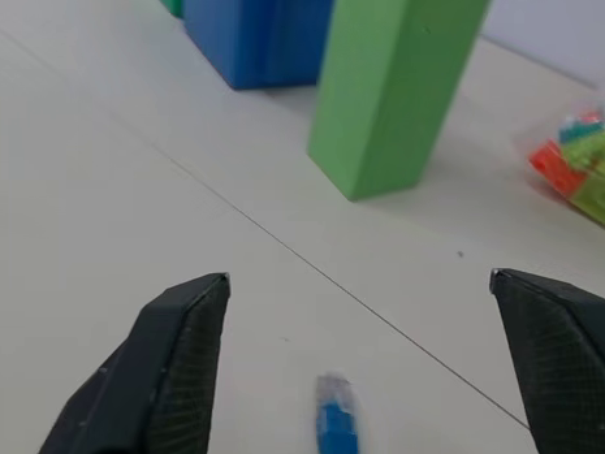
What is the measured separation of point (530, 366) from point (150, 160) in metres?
0.250

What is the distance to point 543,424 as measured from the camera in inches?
3.18

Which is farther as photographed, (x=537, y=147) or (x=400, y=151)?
(x=537, y=147)

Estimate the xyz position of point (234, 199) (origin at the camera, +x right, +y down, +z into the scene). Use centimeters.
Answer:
(-3.7, -1.5, 28.2)

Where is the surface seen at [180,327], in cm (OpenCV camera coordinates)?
(-1.7, 1.4, 7.3)

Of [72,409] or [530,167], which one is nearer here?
[72,409]

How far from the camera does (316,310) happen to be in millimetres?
231

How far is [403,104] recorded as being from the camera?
0.889ft

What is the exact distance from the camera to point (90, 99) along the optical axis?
330mm

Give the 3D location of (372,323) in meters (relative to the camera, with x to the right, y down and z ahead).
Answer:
(0.032, 0.043, 0.230)

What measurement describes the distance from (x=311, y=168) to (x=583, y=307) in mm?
252

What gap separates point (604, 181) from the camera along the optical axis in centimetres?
32.2

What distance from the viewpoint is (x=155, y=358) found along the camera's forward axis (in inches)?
2.64

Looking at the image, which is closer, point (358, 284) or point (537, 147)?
point (358, 284)

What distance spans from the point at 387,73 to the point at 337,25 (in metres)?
0.045

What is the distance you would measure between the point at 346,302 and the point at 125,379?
0.180 m

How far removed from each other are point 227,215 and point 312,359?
0.322ft

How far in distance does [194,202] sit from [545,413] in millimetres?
220

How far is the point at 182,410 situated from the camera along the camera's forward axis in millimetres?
70

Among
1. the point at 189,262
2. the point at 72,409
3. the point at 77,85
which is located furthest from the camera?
the point at 77,85

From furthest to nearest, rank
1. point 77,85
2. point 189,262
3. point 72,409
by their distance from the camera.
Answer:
1. point 77,85
2. point 189,262
3. point 72,409

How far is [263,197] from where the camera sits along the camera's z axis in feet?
0.949

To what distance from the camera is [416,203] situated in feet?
1.025
